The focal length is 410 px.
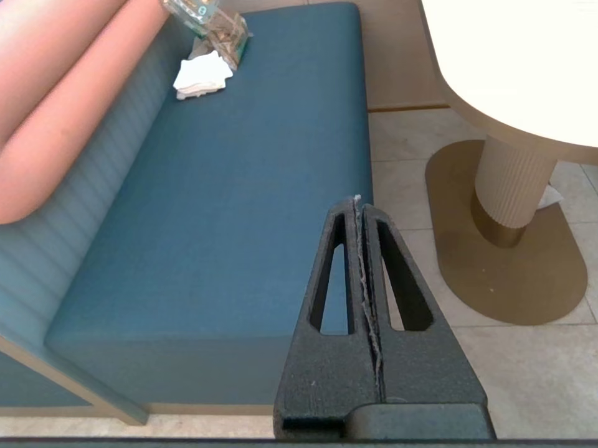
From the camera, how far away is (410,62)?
1.468 m

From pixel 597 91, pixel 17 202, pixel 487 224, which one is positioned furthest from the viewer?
pixel 487 224

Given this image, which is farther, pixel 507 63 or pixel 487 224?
pixel 487 224

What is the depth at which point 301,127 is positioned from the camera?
886mm

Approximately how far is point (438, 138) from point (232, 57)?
766 mm

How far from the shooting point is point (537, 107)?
0.376 meters

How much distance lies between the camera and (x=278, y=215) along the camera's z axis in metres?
0.727

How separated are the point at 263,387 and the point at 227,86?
2.400ft

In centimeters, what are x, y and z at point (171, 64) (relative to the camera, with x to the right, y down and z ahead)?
(-34.0, -42.7, 109.9)

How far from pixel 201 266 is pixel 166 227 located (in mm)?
126

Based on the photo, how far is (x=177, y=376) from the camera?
0.735 m

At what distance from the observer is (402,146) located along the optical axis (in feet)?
4.688

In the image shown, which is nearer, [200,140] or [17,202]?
[17,202]

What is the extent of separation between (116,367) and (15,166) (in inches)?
14.46

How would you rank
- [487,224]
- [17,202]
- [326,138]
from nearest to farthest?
[17,202]
[326,138]
[487,224]

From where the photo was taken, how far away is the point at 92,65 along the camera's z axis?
74.7cm

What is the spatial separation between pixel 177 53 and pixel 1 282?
782 millimetres

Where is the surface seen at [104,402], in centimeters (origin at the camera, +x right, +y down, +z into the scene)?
(-38.9, 35.8, 81.8)

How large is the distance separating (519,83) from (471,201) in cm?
86.6

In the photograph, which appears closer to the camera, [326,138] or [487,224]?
[326,138]

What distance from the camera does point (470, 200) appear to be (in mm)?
1229

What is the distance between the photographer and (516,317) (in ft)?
3.192

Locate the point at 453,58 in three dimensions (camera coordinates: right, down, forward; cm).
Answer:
(17.2, -18.6, 44.6)
